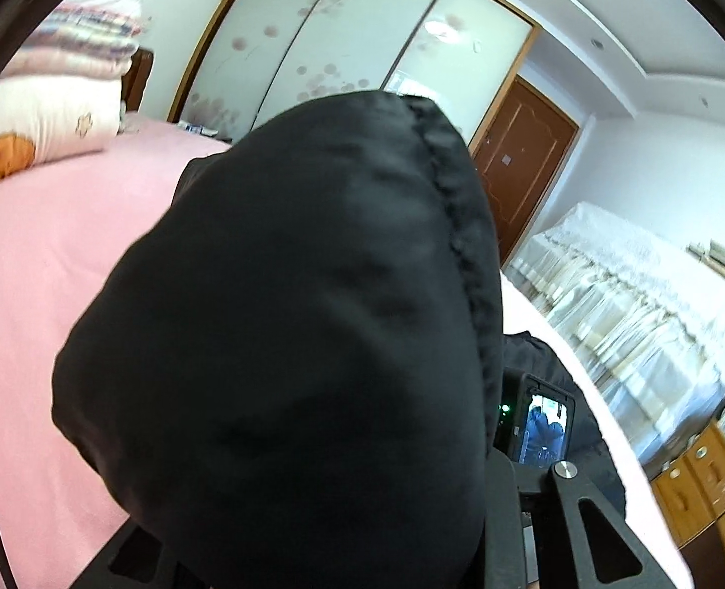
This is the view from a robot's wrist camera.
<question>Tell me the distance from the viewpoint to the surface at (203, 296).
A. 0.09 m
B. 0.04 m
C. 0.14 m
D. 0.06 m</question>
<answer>D.</answer>
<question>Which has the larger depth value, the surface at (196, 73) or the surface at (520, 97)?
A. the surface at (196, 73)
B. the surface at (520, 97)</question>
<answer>B.</answer>
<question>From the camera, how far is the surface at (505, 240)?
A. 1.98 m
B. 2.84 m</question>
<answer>B.</answer>
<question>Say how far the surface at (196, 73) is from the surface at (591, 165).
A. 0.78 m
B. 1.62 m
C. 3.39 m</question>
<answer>C.</answer>
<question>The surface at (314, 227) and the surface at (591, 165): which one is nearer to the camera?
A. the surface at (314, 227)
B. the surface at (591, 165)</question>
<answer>A.</answer>
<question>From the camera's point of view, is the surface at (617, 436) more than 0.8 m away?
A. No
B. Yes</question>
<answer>A.</answer>
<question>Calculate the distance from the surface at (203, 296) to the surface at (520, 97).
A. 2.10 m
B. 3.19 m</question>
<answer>B.</answer>
